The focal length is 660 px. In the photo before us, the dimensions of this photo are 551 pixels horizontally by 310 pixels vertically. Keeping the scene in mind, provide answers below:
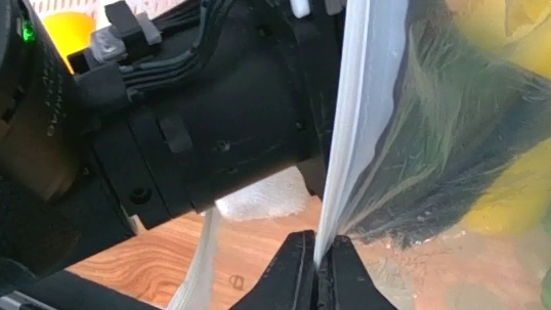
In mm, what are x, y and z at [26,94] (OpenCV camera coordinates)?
(-51, -12, 140)

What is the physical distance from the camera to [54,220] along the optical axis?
6.63 inches

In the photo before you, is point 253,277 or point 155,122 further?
point 253,277

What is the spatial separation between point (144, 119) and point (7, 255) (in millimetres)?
48

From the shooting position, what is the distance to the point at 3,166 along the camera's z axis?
0.142m

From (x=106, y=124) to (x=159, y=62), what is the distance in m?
0.022

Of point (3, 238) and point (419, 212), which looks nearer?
point (3, 238)

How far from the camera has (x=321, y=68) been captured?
0.173 meters

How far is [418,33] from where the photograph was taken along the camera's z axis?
6.28 inches

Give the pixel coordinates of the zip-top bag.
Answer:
(369, 42)

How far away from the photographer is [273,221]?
16.16 inches

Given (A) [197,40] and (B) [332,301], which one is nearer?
(B) [332,301]

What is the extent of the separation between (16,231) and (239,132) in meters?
0.063

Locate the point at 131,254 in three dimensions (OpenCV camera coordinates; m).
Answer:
(-0.102, 0.071, 0.476)

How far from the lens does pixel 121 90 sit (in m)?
0.176

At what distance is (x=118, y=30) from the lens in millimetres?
186

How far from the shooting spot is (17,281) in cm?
18.0

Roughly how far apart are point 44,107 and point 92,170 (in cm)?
3.1
